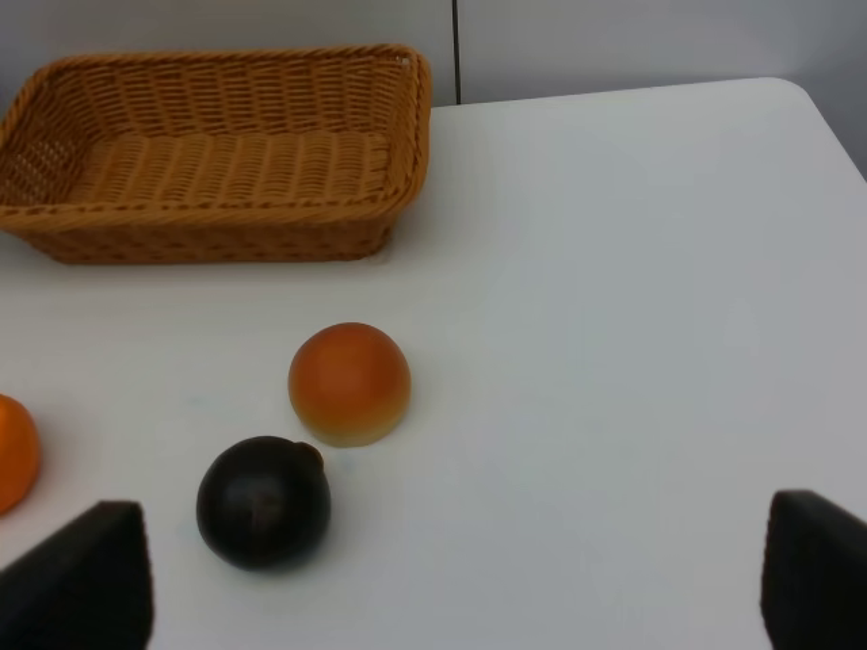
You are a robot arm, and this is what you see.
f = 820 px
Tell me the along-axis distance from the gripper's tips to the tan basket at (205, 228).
39.0 centimeters

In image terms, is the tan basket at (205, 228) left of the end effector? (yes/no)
yes

